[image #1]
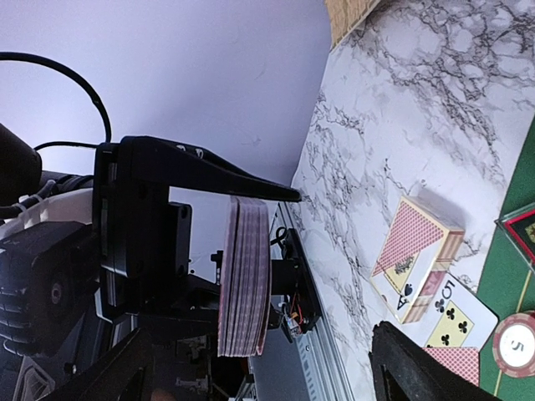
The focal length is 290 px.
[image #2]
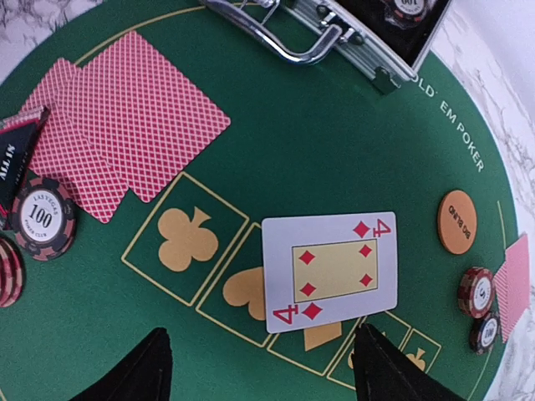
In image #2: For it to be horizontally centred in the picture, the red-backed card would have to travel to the right.
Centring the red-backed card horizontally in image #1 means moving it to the left.
